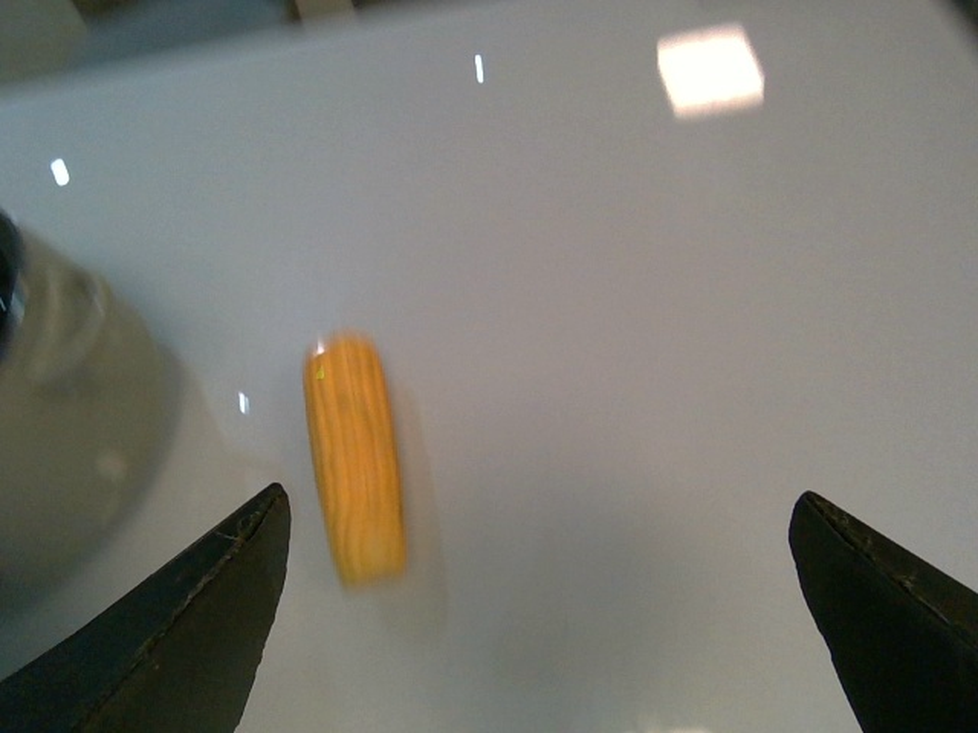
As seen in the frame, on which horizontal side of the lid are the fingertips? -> Right.
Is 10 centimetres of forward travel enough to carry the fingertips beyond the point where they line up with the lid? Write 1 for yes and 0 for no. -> 0
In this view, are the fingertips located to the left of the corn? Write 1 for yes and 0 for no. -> 0
